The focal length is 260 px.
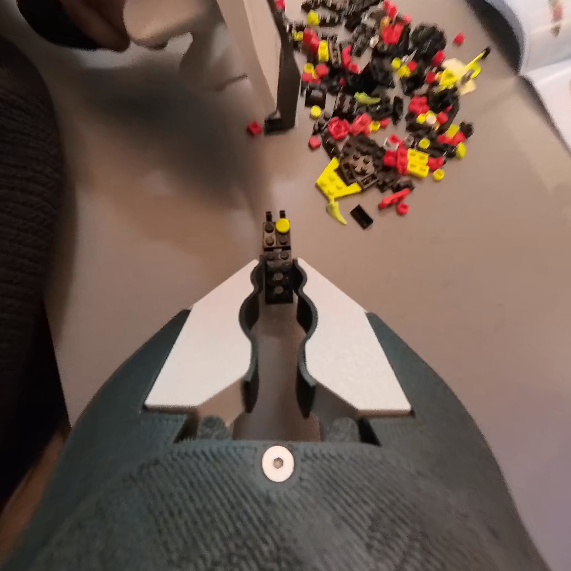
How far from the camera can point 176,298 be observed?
6.18 inches

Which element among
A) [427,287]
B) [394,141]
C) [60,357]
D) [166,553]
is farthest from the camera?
[394,141]

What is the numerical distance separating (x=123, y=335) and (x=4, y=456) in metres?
0.080

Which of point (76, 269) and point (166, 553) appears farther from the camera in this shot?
point (76, 269)

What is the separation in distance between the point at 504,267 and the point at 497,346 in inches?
2.31

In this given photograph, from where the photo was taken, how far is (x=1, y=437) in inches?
4.78

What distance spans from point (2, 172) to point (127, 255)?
0.065 m

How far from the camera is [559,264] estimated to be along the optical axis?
0.662 ft

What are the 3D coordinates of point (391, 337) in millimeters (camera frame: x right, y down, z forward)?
(34, 17, 84)

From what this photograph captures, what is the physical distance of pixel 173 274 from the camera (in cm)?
16.0

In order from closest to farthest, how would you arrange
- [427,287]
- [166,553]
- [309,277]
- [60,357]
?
[166,553], [309,277], [60,357], [427,287]

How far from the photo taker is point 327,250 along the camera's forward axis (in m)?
0.178

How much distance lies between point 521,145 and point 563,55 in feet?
0.379

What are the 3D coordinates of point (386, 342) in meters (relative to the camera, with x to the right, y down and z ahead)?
(0.032, 0.018, 0.083)

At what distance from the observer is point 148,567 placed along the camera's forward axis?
38 mm

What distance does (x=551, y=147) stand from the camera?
226 millimetres

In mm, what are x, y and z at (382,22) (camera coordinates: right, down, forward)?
(82, -225, 222)

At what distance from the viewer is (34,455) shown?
14.9 cm

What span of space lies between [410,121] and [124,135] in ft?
0.693

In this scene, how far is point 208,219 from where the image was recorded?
0.559ft

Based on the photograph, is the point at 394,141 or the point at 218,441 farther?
the point at 394,141

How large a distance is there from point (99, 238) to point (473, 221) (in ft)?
0.852
